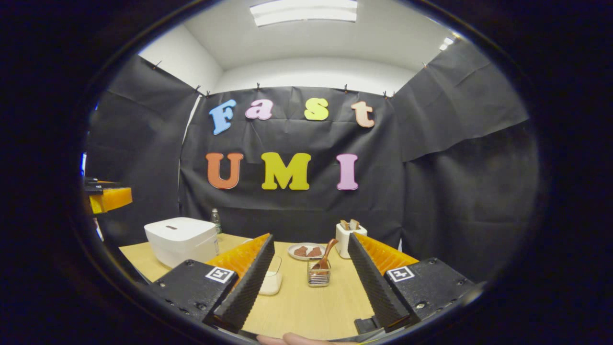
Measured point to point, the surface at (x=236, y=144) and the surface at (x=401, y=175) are 1.317m apart.
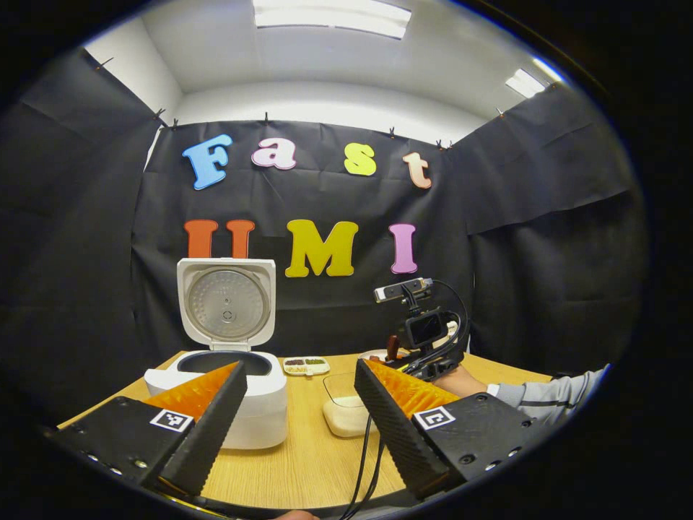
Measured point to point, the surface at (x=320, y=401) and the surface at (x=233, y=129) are 1.298m apart.
